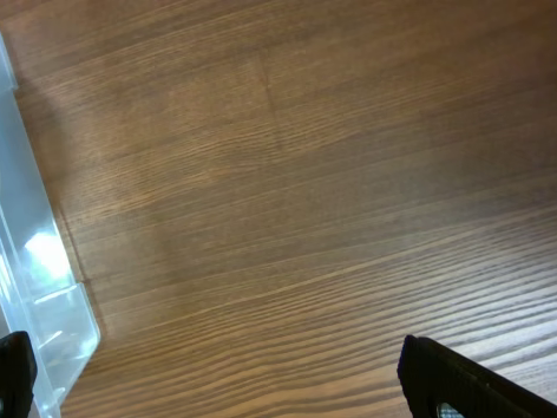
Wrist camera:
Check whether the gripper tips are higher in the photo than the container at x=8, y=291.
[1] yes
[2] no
[2]

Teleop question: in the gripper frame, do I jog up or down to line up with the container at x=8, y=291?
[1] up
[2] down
[2]

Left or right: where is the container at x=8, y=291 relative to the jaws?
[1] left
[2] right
[1]

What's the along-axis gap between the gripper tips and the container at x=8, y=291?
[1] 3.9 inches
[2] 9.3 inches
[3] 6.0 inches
[3]

